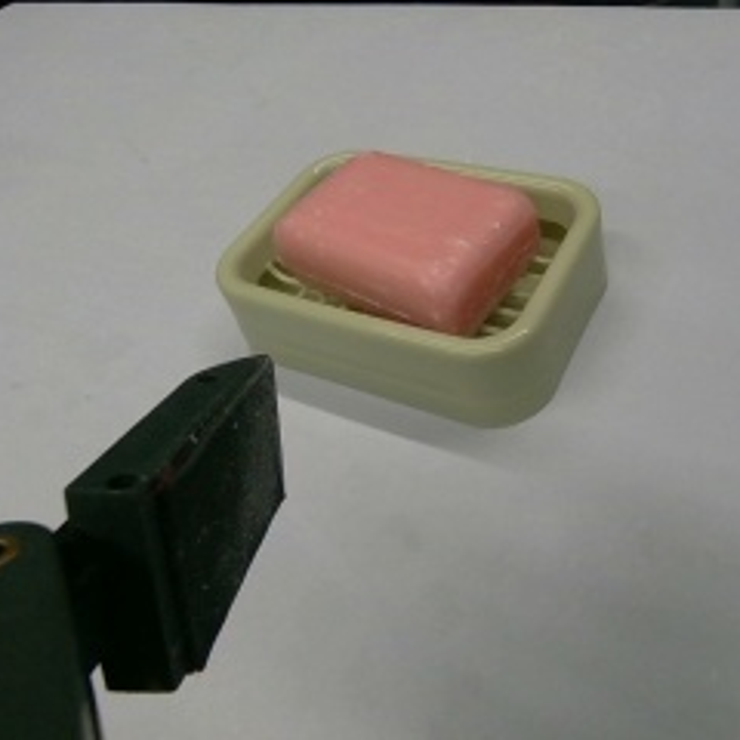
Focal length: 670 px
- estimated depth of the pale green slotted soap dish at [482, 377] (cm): 19.3
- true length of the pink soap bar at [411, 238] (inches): 3.1
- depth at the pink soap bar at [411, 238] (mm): 204
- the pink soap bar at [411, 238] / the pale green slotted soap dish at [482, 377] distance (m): 0.048
